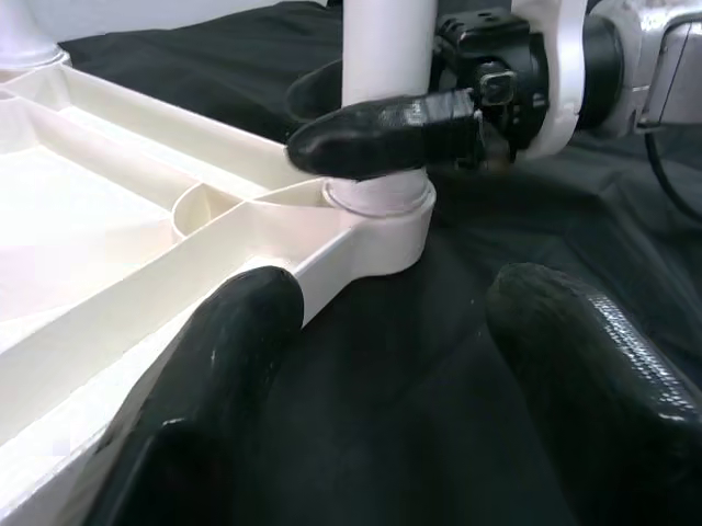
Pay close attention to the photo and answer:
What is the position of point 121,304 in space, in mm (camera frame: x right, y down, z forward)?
(-94, 17, 175)

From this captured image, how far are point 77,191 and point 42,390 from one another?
0.158 m

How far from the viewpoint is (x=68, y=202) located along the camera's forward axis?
264mm

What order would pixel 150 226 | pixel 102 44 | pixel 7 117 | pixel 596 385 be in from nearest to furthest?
pixel 596 385, pixel 150 226, pixel 7 117, pixel 102 44

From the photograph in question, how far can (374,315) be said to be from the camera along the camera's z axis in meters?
0.218

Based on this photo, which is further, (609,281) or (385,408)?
(609,281)

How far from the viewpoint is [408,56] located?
168 millimetres

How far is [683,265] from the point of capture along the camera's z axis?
0.250 meters

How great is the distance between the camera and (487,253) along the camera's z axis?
256 millimetres

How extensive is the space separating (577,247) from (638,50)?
121 mm

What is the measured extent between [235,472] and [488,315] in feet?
0.206

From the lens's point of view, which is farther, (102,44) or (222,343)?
(102,44)

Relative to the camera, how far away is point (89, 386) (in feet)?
0.549

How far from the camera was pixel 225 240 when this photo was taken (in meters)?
0.216

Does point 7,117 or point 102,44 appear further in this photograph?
point 102,44

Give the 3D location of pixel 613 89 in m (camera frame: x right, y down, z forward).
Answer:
(0.101, -0.068, 0.175)

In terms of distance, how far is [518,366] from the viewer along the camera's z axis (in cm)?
8.8

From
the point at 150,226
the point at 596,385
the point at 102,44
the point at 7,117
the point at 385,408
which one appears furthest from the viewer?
the point at 102,44

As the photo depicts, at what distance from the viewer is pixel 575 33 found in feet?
0.530

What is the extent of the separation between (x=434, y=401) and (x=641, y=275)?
0.148 metres

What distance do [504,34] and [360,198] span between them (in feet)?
0.295

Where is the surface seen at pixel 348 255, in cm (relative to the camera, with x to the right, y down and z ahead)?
(-0.5, -0.3, 21.8)

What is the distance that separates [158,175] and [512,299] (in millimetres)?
230
